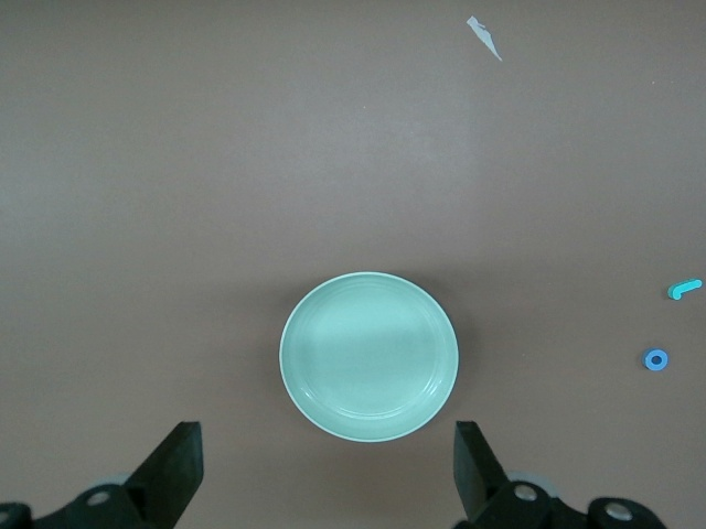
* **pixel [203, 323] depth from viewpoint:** 0.501 m
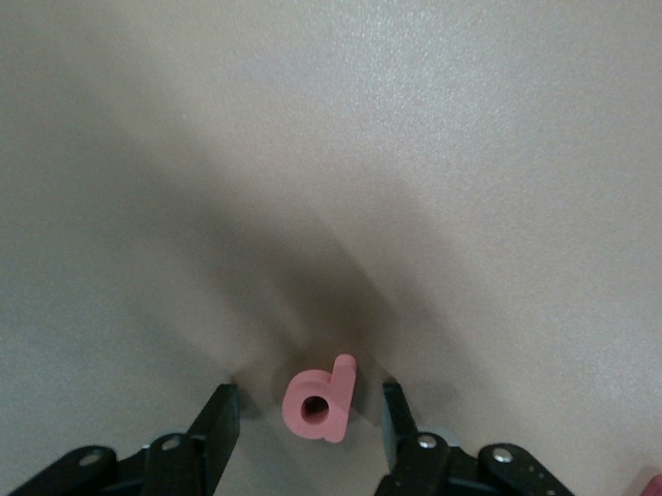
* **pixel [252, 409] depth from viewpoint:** 0.157 m
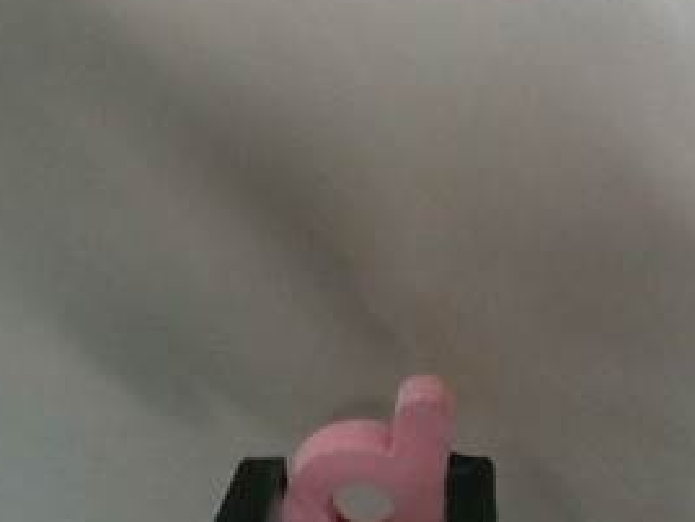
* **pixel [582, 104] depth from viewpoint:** 0.162 m
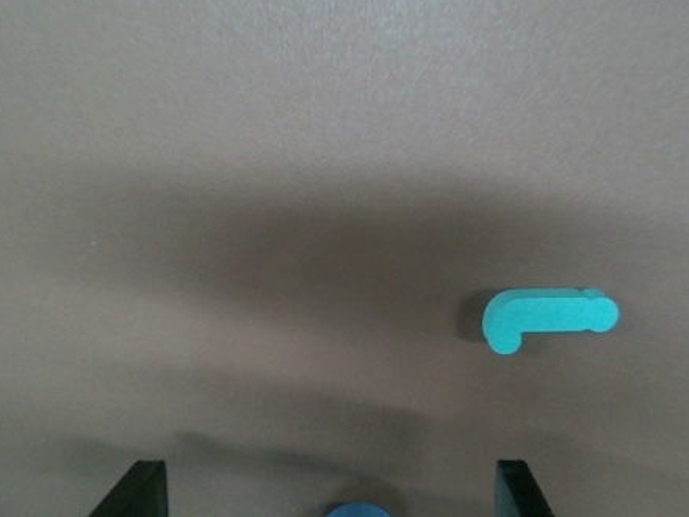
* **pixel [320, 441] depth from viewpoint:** 0.172 m
